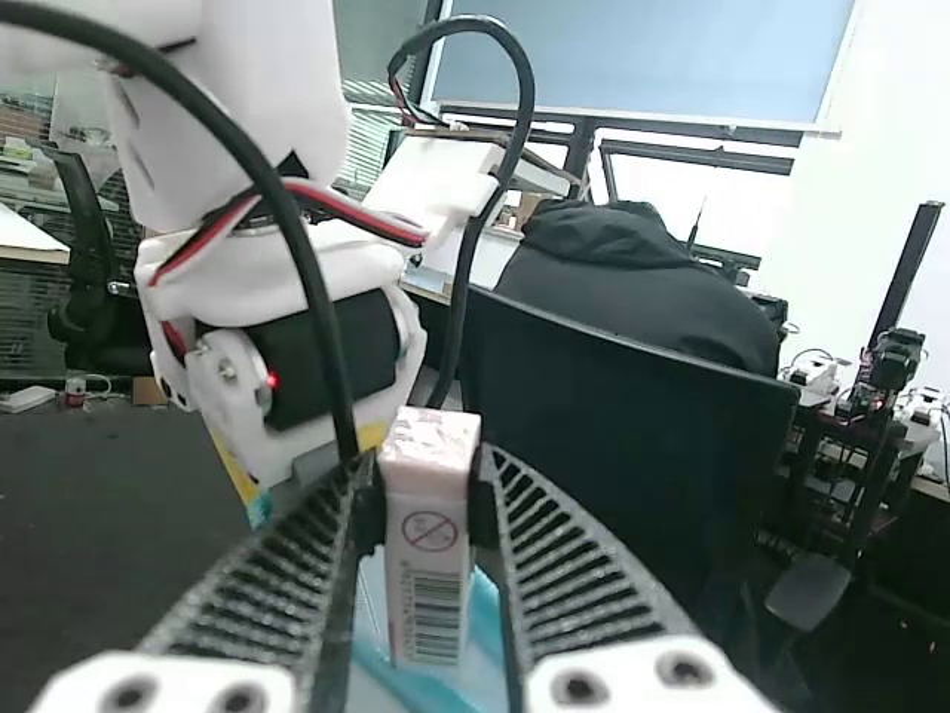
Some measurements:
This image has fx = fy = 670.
The width of the small pink-and-white eraser is 1.6 centimeters.
